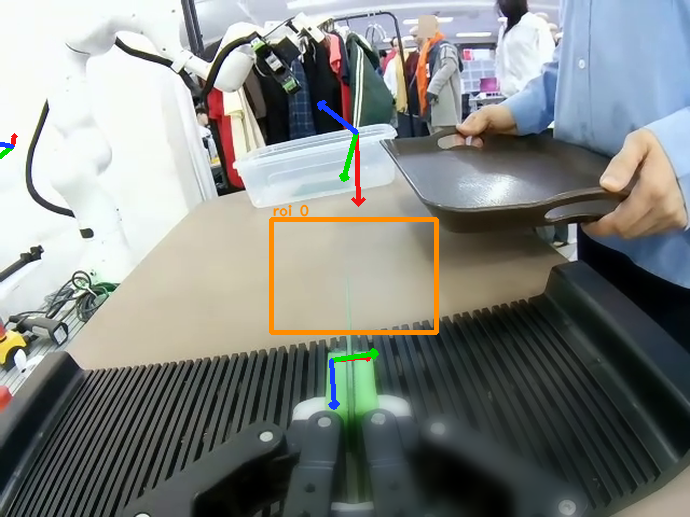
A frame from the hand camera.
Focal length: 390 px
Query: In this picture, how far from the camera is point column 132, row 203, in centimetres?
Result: 177.9
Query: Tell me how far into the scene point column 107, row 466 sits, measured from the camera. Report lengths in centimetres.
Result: 19.2
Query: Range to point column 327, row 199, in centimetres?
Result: 73.9
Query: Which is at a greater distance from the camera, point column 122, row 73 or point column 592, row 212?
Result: point column 122, row 73
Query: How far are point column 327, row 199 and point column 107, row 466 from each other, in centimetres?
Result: 61.6
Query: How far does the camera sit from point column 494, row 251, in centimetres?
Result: 41.5
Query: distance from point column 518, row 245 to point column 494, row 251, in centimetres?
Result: 3.2
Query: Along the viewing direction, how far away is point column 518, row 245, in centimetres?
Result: 41.6
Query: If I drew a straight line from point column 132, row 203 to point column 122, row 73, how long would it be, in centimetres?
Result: 67.3
